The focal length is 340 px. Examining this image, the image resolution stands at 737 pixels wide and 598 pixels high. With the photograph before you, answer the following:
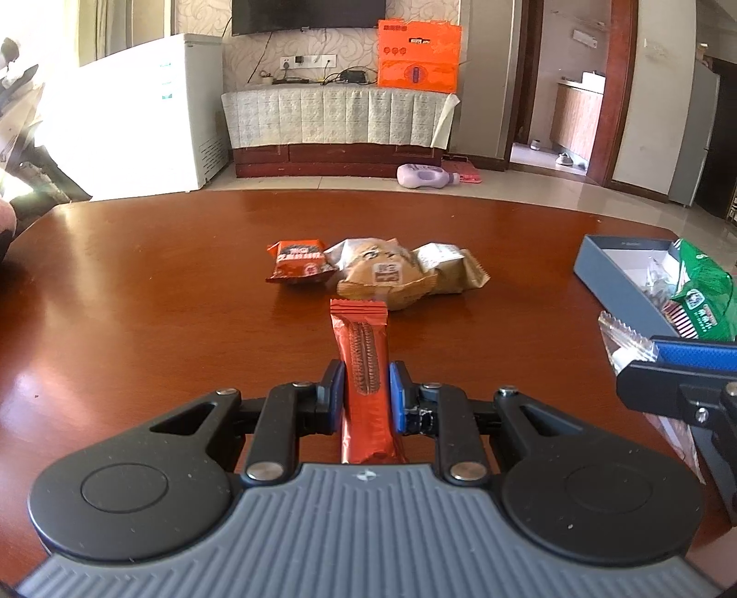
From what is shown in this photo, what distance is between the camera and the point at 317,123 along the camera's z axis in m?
1.676

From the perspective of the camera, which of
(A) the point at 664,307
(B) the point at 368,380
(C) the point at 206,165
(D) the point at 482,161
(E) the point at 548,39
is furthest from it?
(E) the point at 548,39

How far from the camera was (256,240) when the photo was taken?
1.106 feet

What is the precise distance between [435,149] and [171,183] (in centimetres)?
147.7

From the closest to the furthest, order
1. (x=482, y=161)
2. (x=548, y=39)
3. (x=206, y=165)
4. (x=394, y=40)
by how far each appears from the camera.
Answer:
1. (x=394, y=40)
2. (x=206, y=165)
3. (x=482, y=161)
4. (x=548, y=39)

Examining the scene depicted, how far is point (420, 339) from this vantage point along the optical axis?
0.238 m

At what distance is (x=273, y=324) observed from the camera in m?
0.244

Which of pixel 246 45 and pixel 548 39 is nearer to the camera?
pixel 246 45

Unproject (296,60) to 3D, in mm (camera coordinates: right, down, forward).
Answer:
(-462, -1427, 1797)

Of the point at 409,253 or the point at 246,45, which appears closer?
the point at 409,253

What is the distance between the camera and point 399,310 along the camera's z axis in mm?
262

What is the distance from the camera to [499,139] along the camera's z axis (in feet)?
6.830

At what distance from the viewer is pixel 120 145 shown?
141.9cm

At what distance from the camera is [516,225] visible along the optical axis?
1.282ft

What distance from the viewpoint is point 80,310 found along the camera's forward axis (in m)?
0.234

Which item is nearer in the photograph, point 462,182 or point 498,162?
point 462,182

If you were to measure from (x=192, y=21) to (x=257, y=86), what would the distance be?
0.754 meters

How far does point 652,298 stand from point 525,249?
152 millimetres

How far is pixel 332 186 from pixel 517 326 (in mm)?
1630

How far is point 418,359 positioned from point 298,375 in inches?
3.10

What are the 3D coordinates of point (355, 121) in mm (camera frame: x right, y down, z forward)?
(-73, -871, 1669)

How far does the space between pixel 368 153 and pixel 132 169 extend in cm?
136.0

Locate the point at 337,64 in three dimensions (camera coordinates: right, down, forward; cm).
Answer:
(-20.2, -139.4, 182.8)
